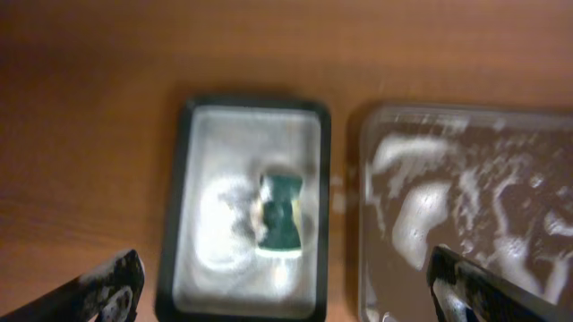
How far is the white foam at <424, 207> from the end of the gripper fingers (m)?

Around 0.333 m, I'd say.

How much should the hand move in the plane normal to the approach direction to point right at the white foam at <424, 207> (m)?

Move the gripper 0.179 m right and 0.146 m down.

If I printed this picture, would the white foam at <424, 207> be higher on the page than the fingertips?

Yes.

